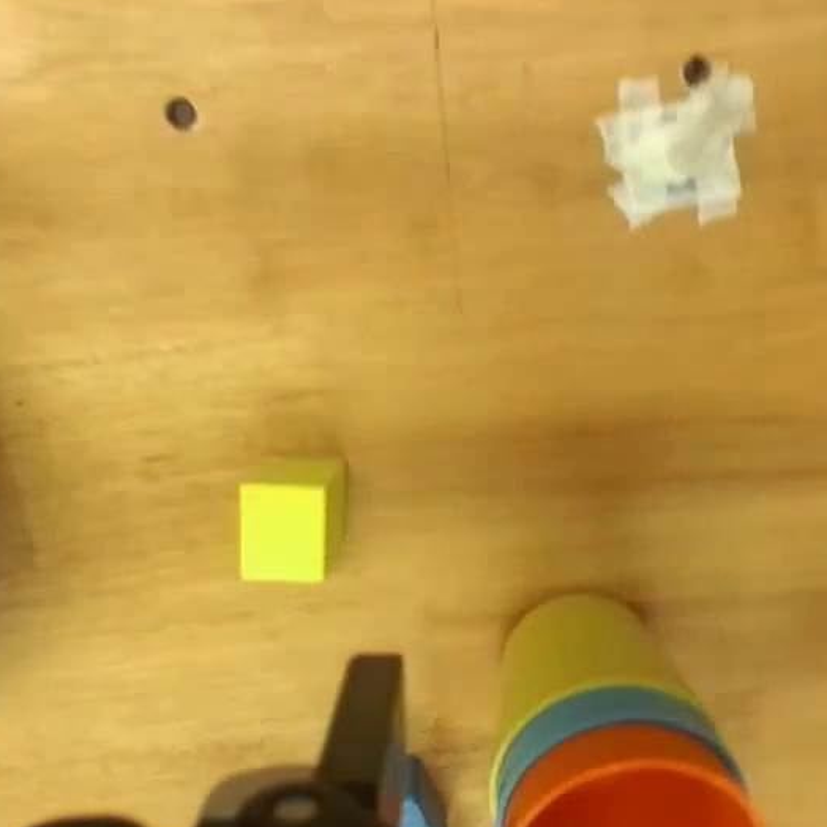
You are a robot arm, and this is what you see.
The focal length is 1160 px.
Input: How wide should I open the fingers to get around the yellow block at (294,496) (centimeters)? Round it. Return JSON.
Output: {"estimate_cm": 3}
